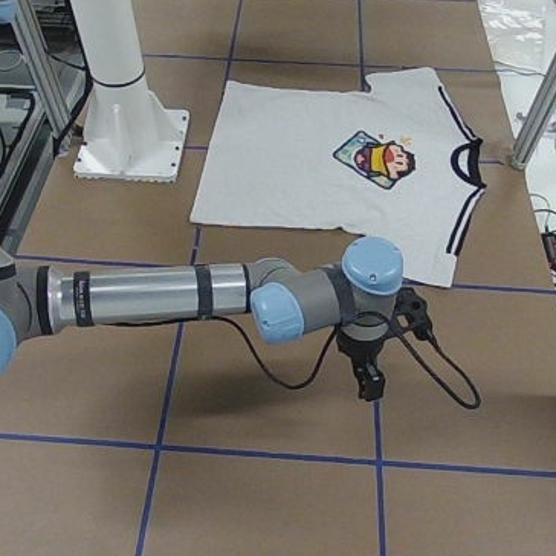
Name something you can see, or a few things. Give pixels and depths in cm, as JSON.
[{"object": "clear plastic bag", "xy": [521, 35], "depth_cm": 197.1}]
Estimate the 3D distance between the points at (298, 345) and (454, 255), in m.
0.43
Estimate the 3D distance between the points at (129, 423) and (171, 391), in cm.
9.8
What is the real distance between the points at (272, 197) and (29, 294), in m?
0.76
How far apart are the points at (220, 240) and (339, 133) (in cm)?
48.3
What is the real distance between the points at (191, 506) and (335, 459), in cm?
26.4
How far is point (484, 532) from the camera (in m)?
0.94
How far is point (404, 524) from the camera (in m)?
0.95
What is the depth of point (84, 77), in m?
1.29
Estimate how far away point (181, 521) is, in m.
0.95
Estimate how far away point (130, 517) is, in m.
0.96
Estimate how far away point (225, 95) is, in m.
1.62
